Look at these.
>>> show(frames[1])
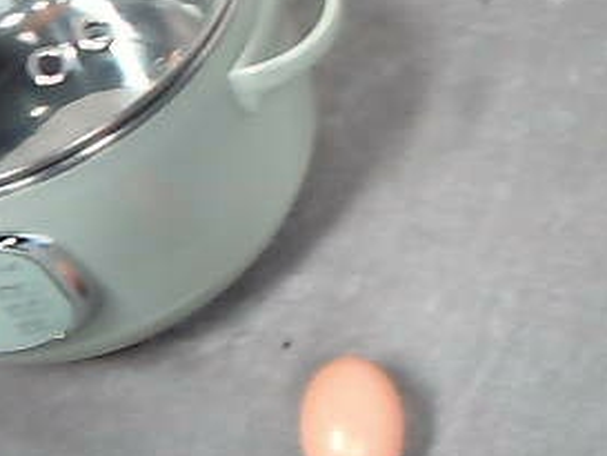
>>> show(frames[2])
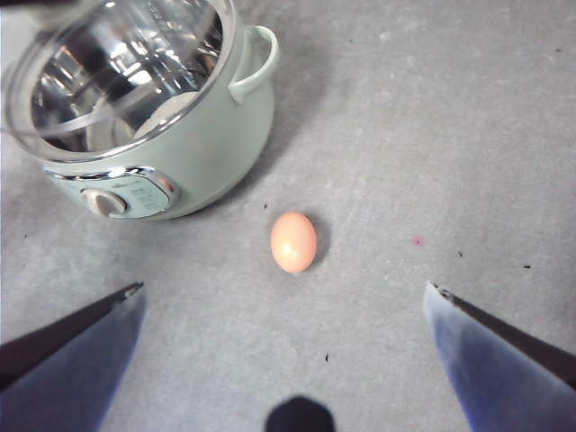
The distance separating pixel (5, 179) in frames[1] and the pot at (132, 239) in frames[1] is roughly 0.057 meters.
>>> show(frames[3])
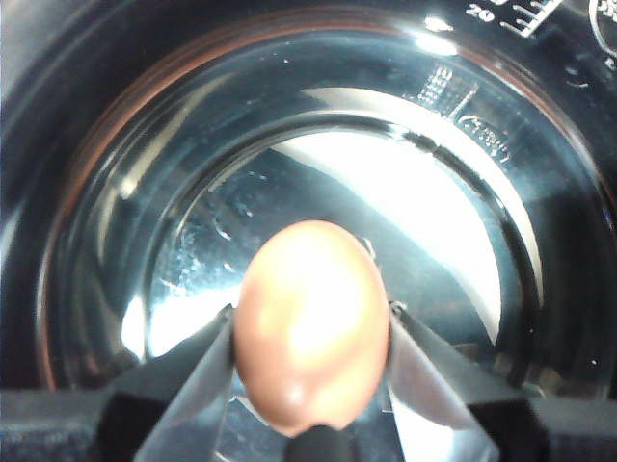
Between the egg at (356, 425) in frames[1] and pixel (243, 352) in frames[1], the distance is 0.092 meters.
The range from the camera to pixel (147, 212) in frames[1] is 0.404 meters.
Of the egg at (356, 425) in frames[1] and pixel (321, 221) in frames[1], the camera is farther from pixel (321, 221) in frames[1].
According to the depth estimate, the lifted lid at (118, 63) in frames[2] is 0.454 meters from the camera.
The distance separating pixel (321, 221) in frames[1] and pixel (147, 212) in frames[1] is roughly 0.123 meters.
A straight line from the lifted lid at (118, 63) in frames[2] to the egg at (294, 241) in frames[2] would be 0.289 meters long.
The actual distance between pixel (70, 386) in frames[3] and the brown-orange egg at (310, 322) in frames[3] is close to 0.084 meters.
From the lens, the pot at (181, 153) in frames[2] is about 0.351 meters away.
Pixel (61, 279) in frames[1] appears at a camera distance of 0.401 meters.
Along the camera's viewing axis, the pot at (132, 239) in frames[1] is 0.408 meters out.
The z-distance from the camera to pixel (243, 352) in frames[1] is 0.469 meters.
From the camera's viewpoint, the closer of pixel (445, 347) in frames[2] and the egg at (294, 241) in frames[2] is pixel (445, 347) in frames[2].
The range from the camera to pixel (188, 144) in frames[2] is 0.349 meters.
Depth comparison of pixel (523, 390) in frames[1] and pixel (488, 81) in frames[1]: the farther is pixel (488, 81) in frames[1].
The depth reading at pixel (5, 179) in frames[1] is 0.372 meters.
